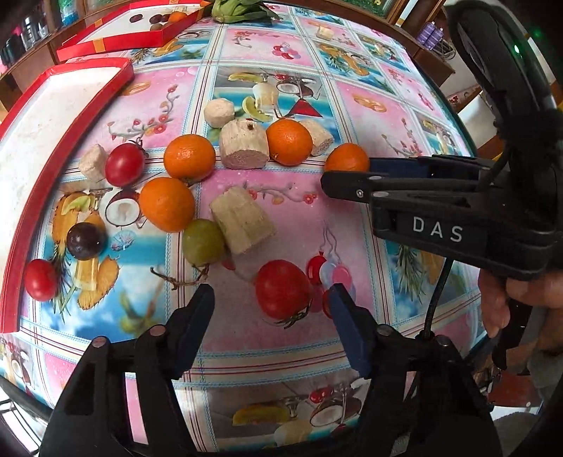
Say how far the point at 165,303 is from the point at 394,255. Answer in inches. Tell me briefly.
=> roughly 7.0 in
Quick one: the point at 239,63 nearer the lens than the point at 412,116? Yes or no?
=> Yes
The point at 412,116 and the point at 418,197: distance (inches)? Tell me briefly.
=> roughly 11.4 in
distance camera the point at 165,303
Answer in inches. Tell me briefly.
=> Estimated at 4.7 in.
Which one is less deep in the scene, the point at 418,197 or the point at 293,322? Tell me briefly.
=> the point at 418,197
